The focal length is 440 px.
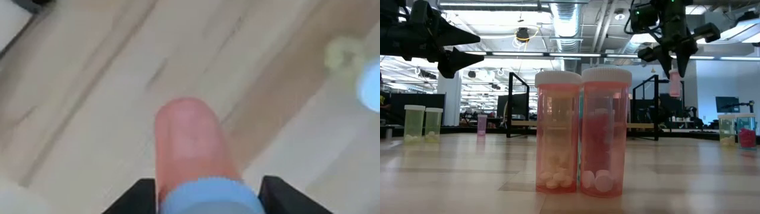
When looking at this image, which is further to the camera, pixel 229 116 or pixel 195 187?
pixel 229 116

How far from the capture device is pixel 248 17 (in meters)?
0.249

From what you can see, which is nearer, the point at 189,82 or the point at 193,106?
the point at 193,106

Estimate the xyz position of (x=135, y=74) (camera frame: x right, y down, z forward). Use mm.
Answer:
(-33, -19, 256)

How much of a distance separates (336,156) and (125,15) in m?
0.166

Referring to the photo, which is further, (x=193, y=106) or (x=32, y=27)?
(x=32, y=27)

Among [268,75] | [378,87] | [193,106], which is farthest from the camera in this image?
[268,75]

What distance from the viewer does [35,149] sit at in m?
0.269

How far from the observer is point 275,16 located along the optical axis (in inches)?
9.86

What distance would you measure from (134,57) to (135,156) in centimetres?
6.7

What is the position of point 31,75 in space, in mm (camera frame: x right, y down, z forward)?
(-93, -18, 249)

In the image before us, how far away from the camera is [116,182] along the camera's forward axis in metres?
0.285

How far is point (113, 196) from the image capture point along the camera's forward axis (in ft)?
0.951

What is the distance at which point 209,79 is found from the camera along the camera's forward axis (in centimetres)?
26.2

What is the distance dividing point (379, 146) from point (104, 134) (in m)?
0.179

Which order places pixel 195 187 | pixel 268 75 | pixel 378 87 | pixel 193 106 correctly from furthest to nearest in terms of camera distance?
pixel 268 75 → pixel 378 87 → pixel 193 106 → pixel 195 187

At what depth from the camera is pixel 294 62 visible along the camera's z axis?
0.865 ft

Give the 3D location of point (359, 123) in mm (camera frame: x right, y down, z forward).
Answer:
(107, 11, 286)

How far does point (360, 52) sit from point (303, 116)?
0.165 ft

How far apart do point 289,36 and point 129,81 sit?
0.096 m

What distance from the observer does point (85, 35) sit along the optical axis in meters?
0.243

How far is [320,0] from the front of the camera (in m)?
0.250

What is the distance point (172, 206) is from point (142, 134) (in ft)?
0.608
